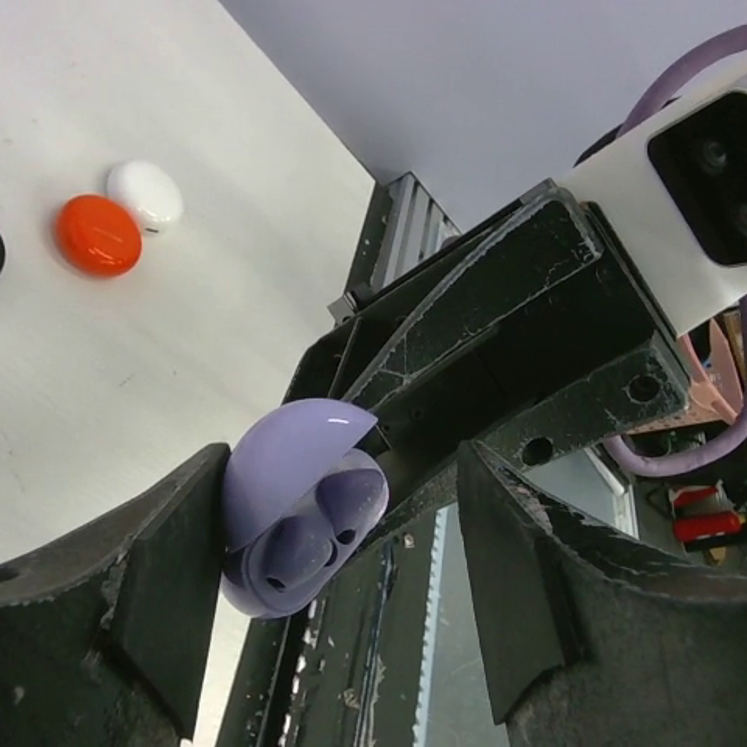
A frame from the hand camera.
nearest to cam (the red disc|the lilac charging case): The lilac charging case
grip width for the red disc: 4.5cm
